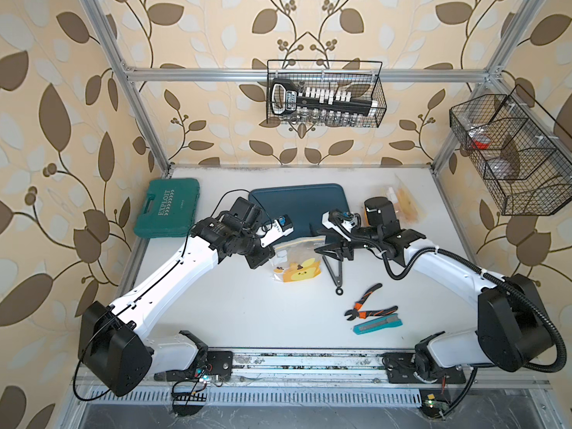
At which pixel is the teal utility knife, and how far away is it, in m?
(394, 321), 0.814 m
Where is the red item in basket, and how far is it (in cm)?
(482, 146), 83.3 cm
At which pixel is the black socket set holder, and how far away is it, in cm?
(286, 97), 86.0 cm
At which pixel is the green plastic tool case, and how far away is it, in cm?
(168, 211), 102.2 cm
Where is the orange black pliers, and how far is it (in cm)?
(357, 312), 83.7 cm
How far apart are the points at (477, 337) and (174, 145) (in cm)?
115.2
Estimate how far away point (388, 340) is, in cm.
80.7
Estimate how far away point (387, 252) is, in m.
0.64
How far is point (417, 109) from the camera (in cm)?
105.3
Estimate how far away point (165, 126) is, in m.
1.12
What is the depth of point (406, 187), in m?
0.93
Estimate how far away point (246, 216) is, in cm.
61.5
